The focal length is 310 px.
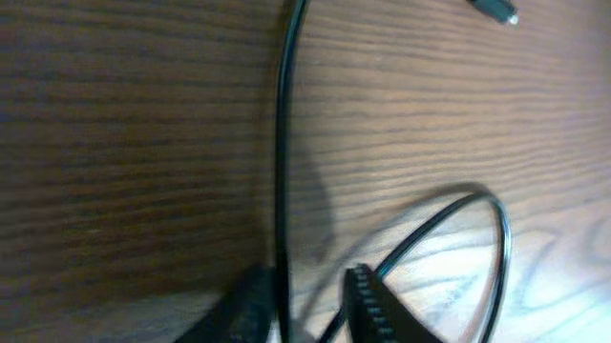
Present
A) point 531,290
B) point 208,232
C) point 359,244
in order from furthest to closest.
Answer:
1. point 531,290
2. point 359,244
3. point 208,232

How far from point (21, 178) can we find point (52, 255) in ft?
0.06

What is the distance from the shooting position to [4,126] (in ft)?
0.20

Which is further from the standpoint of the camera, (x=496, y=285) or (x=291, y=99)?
(x=496, y=285)

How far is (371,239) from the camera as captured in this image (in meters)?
0.12

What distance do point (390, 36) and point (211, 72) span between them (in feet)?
0.22

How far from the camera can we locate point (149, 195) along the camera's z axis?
0.254 ft

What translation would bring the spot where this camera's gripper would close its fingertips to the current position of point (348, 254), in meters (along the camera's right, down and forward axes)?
(0.016, -0.003, 0.018)

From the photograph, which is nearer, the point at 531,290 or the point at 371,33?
the point at 371,33

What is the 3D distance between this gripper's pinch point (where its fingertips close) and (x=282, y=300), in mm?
11

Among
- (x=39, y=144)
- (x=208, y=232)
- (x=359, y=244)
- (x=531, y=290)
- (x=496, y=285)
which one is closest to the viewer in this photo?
(x=39, y=144)

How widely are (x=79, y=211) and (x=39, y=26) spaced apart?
40 millimetres

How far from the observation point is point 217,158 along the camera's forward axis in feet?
0.28

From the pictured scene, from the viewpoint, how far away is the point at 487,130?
147mm

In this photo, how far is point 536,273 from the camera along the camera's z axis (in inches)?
7.60

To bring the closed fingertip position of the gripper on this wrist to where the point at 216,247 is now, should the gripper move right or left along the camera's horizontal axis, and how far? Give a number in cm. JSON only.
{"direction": "left", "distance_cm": 2.5}

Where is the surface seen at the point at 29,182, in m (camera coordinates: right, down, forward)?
(-0.060, 0.002, 0.066)

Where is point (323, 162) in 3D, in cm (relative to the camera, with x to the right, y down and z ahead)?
(0.5, -0.3, 10.3)

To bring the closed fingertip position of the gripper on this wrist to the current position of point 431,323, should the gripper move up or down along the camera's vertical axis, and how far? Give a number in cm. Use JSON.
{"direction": "down", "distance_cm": 3.8}

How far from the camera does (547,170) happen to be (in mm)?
184

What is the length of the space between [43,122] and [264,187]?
0.05 metres

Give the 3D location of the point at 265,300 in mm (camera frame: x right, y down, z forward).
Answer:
(-13, 40, 96)

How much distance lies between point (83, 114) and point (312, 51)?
0.06 m

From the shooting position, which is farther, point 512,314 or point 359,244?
point 512,314

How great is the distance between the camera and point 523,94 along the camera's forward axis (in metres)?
0.16

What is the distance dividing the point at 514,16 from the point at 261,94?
130mm

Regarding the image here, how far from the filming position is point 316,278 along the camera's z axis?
108 millimetres
